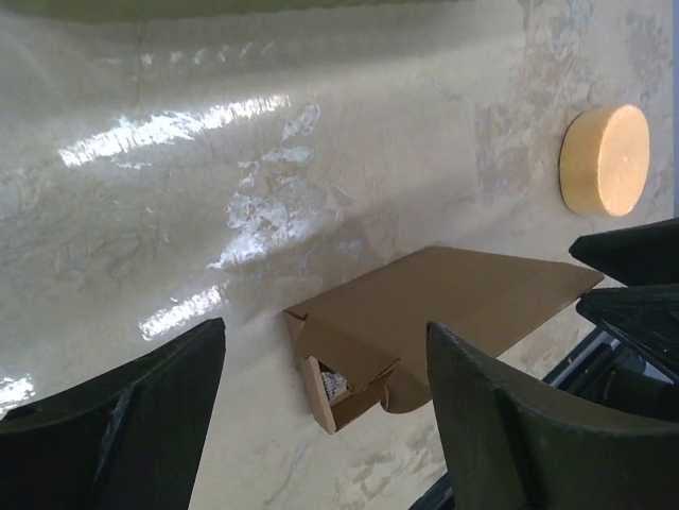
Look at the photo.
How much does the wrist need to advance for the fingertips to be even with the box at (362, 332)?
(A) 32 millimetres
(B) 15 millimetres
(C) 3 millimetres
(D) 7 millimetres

(A) 32 millimetres

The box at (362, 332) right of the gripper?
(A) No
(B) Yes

(B) Yes

